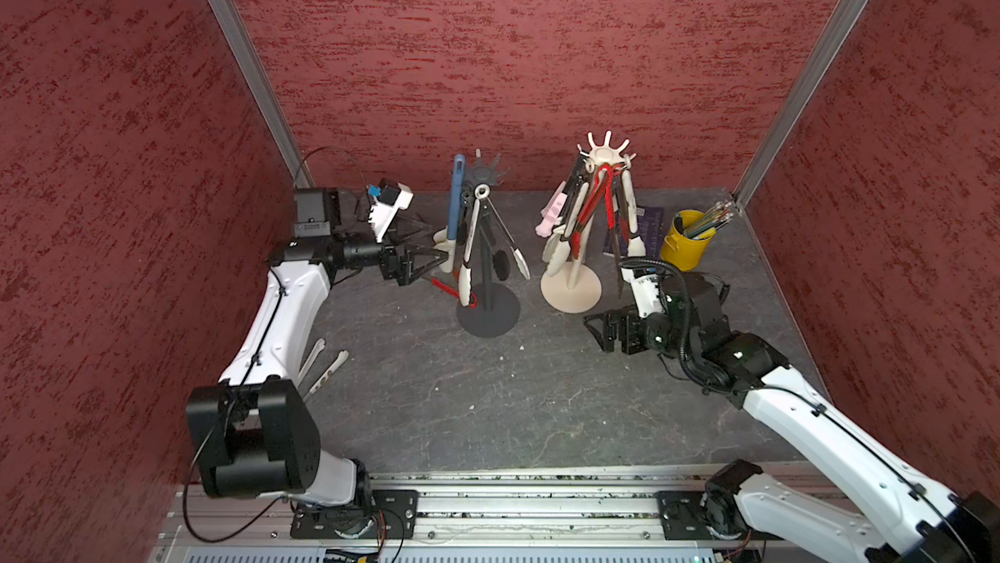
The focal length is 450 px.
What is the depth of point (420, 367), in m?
0.923
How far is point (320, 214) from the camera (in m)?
0.646
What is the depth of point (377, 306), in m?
1.008
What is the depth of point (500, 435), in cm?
84.1
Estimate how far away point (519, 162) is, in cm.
116.9
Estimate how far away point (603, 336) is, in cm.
69.4
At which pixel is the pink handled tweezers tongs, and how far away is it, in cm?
(551, 215), 80.0 cm
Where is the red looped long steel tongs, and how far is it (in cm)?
(612, 172), 72.3 cm
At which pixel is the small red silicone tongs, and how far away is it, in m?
(607, 170), 0.704 m
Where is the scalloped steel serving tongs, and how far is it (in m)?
(558, 246), 0.822 m
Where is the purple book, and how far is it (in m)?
(651, 223), 1.160 m
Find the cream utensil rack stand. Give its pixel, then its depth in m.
(571, 288), 1.038 m
